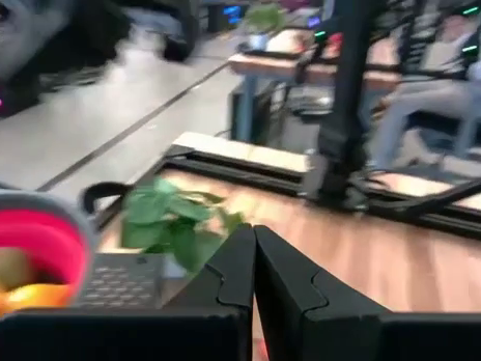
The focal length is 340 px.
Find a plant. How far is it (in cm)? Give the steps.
Location: (264, 15)
Edge pixels: (245, 20), (284, 17)
Size in pixels = √((284 − 245)² + (20 − 17)²) = 39 px
Real size ≈ 20.6 cm
Depth = focal length × real size / size in pixels = 340 × 20.6 / 39 = 179.6 cm
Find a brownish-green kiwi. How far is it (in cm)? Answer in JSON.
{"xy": [2, 262], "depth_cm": 27.5}
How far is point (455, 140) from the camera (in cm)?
174.1
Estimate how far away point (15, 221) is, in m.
0.307
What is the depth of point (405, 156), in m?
2.325
